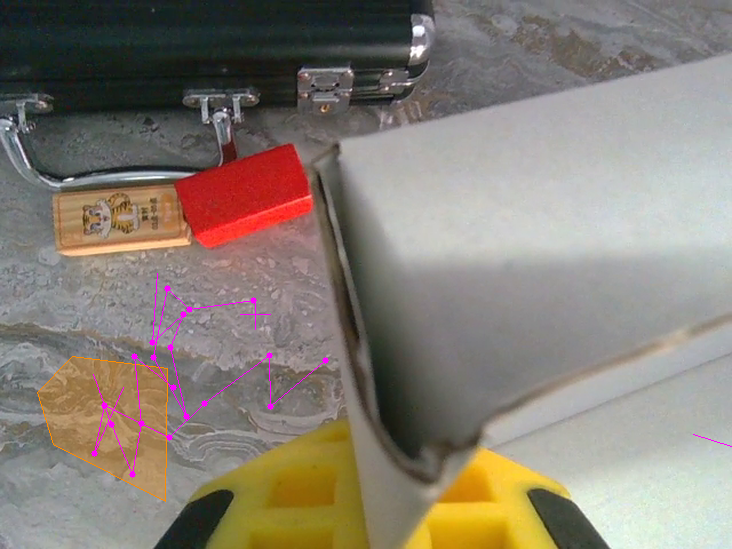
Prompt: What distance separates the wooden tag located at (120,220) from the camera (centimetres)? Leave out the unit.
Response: 21.8

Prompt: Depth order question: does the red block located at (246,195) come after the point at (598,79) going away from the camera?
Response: No.

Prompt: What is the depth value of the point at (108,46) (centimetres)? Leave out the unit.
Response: 18.1

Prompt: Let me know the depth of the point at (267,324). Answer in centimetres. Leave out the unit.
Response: 23.8

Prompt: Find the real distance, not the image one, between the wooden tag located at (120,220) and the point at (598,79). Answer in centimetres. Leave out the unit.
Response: 29.5

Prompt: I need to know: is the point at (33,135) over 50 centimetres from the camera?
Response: No.

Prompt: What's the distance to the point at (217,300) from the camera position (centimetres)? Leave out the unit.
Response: 23.5

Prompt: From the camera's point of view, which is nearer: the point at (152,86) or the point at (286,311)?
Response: point at (152,86)

